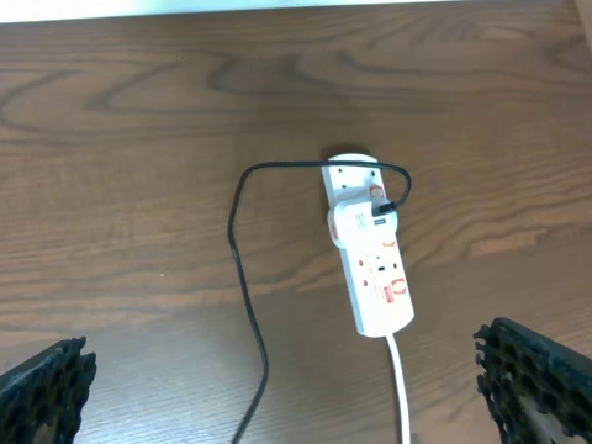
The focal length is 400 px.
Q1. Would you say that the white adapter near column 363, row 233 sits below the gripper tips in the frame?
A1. no

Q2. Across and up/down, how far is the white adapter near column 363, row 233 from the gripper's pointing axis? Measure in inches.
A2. 3.7 in right, 4.5 in down

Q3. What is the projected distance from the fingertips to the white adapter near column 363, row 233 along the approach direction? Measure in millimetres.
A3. 303 mm

